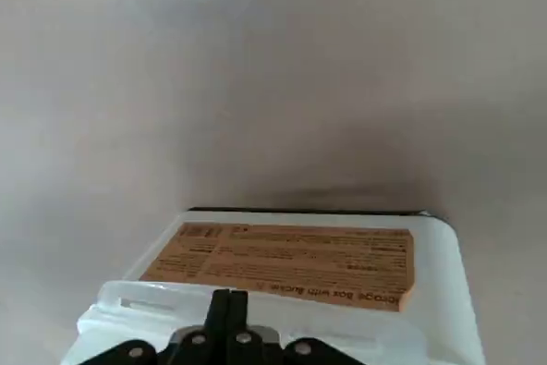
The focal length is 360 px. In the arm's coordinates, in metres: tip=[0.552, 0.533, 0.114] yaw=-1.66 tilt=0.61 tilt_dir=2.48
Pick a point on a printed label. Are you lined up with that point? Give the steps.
Printed label: pixel (297, 261)
Going straight down, the gripper lands at: (295, 175)
Error right in the picture ≈ 0.018 m
Error up in the picture ≈ -0.017 m
Picture right, in the arm's axes = (cos(yaw), sin(yaw)) = (cos(-1.66), sin(-1.66)) = (-0.089, -0.996)
Picture up, in the arm's axes = (-sin(yaw), cos(yaw)) = (0.996, -0.089)
Move = error right × picture right + error up × picture up = 0.018 × (-0.089, -0.996) + (-0.017) × (0.996, -0.089) = (-0.019, -0.016) m
New position = tip + move = (0.552, 0.533) + (-0.019, -0.016) = (0.533, 0.517) m
Length of the move = √((-0.019)² + (-0.016)²) = 0.025 m
Lined up (within 0.02 m)? 0.025 ≥ 0.02, so no
